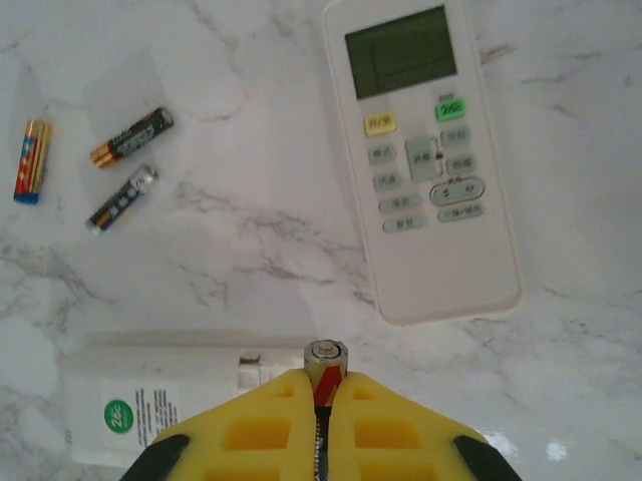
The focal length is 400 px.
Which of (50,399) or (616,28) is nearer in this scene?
(616,28)

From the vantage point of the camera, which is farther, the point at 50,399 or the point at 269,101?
the point at 50,399

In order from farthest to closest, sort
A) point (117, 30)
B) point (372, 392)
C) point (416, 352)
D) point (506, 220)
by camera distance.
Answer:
point (117, 30) → point (416, 352) → point (506, 220) → point (372, 392)

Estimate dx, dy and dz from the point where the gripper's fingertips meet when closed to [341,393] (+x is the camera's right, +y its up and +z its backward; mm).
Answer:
(4, 6, 13)

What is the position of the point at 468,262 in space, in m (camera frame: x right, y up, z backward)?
(0.054, -0.007, -0.144)

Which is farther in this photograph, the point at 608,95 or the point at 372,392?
the point at 608,95

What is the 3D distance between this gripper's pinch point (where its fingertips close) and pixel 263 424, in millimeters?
25

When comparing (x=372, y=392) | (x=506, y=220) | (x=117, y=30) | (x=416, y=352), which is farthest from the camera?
(x=117, y=30)

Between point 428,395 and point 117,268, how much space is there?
0.519ft

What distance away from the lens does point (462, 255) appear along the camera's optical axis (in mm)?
144

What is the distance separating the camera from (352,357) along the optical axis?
0.559 feet

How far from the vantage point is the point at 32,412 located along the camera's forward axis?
20.9cm

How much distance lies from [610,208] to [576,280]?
2.9cm

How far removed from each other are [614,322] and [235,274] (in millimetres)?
155

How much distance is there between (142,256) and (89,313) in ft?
0.143

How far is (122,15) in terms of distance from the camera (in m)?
0.193

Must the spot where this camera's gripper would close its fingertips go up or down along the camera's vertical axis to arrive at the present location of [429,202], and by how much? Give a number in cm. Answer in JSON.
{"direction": "up", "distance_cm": 5.1}

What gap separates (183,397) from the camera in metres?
0.168

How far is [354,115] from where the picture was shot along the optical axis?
0.500 ft

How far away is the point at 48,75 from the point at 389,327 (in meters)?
0.213

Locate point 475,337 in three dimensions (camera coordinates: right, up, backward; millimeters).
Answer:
(63, -38, -159)

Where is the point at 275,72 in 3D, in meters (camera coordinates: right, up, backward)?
(-0.020, 0.077, -0.176)

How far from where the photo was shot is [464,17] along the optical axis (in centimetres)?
14.2

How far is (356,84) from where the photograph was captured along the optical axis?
152mm

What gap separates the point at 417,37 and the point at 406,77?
15 mm

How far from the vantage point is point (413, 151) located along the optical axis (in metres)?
0.146

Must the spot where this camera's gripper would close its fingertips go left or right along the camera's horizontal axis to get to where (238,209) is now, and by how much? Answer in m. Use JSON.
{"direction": "left", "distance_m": 0.038}
